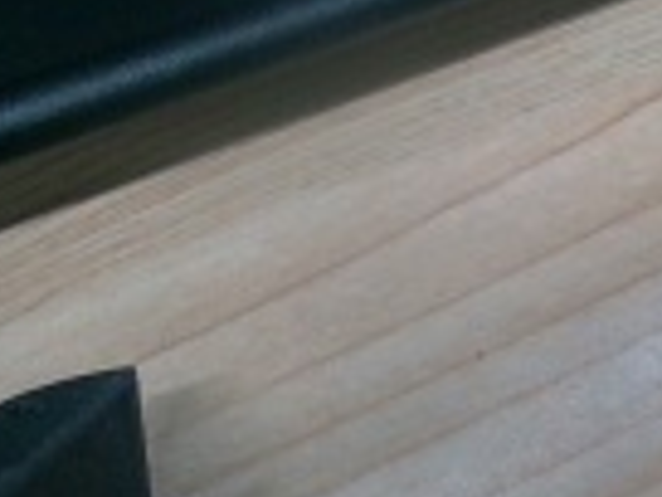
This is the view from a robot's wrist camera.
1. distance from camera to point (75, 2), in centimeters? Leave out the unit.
12.6
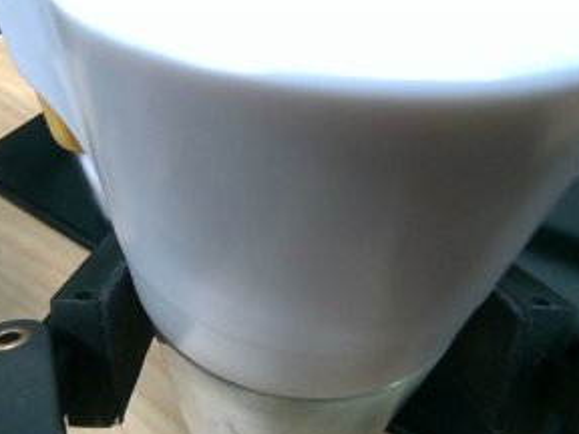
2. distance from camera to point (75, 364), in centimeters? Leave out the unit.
6.8
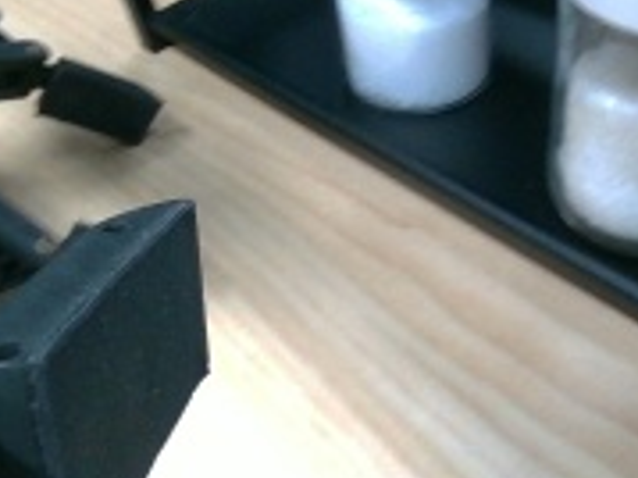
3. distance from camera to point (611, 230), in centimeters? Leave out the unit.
20.9
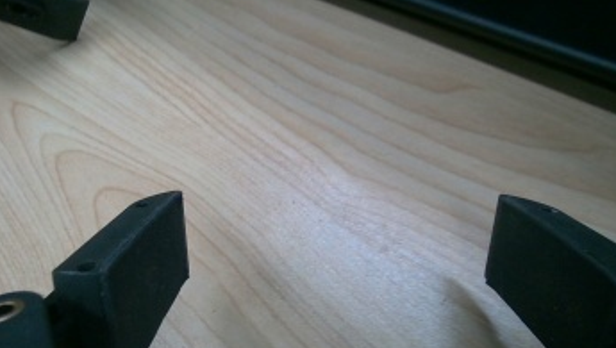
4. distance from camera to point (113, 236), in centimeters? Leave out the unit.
7.2
